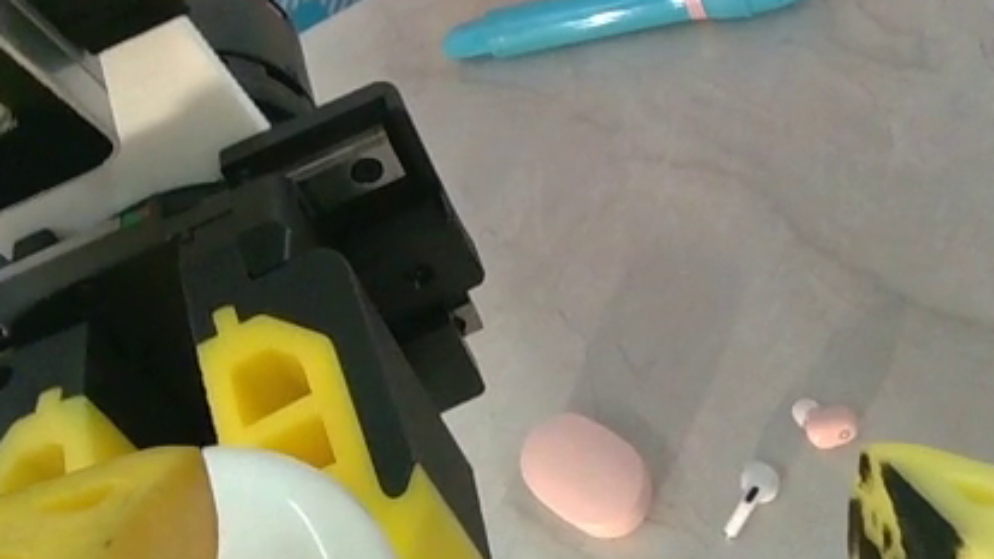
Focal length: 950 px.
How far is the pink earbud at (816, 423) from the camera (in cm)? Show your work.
Actual size ≈ 2.6 cm
Edge pixels: (793, 419), (856, 432)
Apparent size = √((856 - 793)² + (432 - 419)²) = 64 px
Distance from the camera = focal length × actual size / apparent size = 950 × 2.6 / 64 = 38.6 cm
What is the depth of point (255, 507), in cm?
10.8
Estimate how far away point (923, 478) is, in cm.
8.0
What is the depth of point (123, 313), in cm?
15.6
